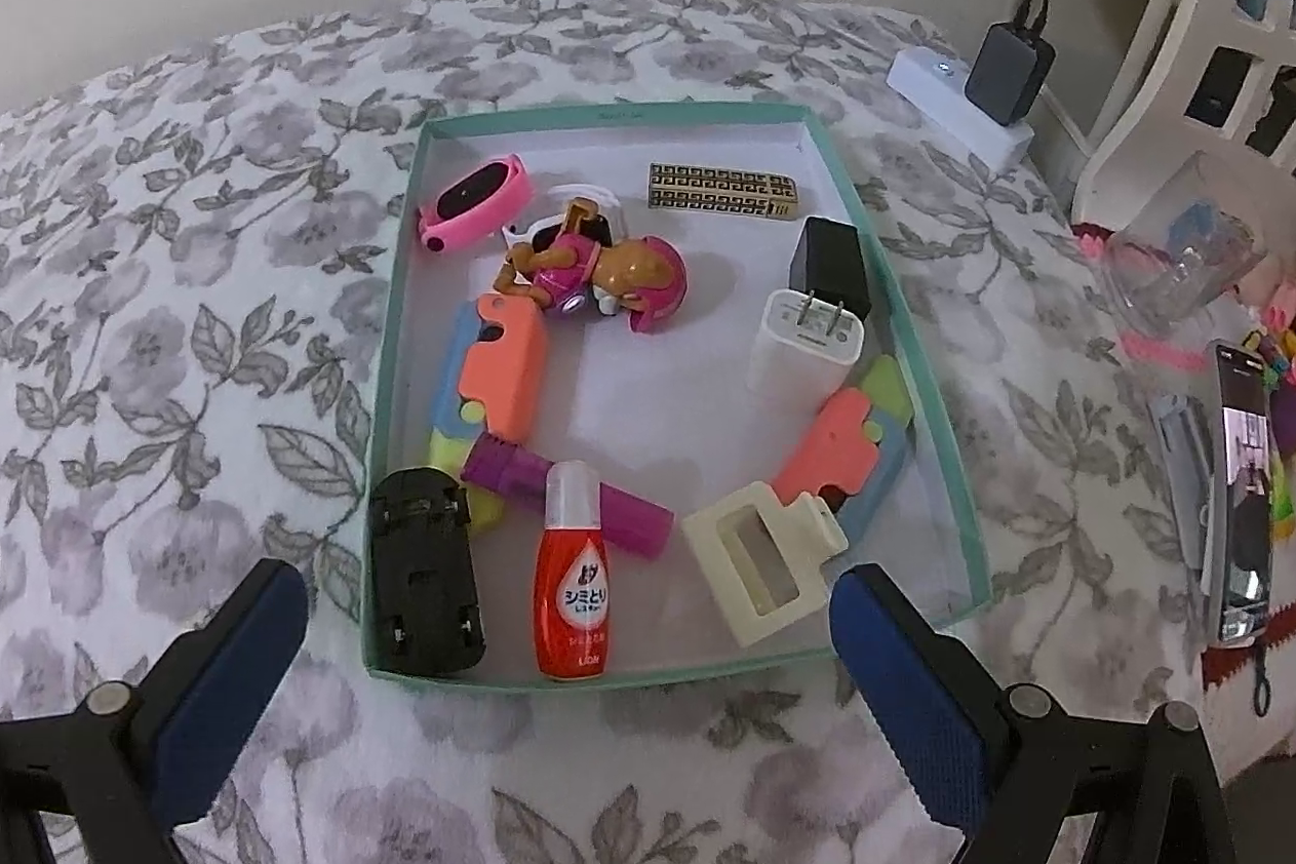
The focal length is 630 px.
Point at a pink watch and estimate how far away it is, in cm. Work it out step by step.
Pixel: (498, 191)
Endpoints: (421, 242), (526, 174)
Size in the image = √((526 - 421)² + (242 - 174)²) = 125 px
True size ≈ 6.1 cm
Depth = focal length · true size / size in the image = 630 · 6.1 / 125 = 30.7 cm
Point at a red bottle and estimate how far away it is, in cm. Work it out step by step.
Pixel: (572, 565)
Endpoints: (536, 570), (607, 570)
Size in the image = 607 - 536 = 71 px
True size ≈ 2.4 cm
Depth = focal length · true size / size in the image = 630 · 2.4 / 71 = 21.3 cm
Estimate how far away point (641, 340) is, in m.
0.28
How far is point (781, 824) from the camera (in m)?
0.18
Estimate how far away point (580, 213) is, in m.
0.27
